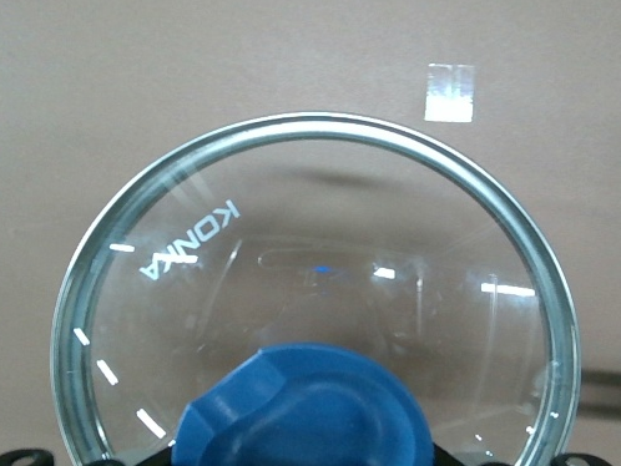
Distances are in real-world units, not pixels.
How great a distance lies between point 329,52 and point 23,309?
0.739 ft

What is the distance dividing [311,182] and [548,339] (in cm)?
14.2

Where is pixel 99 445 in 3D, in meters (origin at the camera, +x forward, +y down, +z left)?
(0.171, 0.073, 0.073)

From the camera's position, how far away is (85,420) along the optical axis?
0.557 feet

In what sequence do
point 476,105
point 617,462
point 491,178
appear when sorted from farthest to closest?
point 617,462 → point 476,105 → point 491,178

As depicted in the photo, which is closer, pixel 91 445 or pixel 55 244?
pixel 91 445

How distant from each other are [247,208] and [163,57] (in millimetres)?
92

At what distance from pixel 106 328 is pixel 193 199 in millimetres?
82

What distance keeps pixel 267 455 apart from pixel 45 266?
22.4 centimetres

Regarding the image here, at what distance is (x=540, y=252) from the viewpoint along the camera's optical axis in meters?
0.151

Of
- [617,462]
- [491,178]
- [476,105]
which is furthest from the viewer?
[617,462]

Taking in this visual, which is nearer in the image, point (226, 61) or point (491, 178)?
point (491, 178)

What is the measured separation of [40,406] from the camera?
29.4 centimetres

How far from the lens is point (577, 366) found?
0.154 m

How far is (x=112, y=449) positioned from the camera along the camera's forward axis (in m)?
0.176

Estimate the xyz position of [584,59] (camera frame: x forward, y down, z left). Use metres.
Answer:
(0.246, -0.093, -0.146)

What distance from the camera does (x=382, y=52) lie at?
25.3 cm

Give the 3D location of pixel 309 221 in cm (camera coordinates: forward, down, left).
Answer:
(26.0, -0.6, 0.0)

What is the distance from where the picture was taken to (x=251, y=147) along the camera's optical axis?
0.158 m

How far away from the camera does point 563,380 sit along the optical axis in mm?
155

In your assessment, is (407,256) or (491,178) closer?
(491,178)

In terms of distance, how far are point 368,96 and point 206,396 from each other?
19.0 centimetres

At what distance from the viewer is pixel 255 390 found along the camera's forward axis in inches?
4.41
